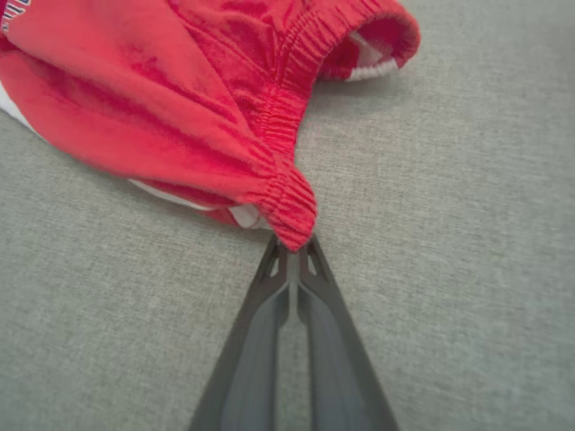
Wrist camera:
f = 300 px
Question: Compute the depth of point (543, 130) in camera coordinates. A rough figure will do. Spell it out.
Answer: five inches

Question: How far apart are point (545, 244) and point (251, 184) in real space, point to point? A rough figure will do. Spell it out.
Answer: four inches

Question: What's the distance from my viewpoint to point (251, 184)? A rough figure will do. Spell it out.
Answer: four inches

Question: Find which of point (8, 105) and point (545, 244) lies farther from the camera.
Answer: point (8, 105)

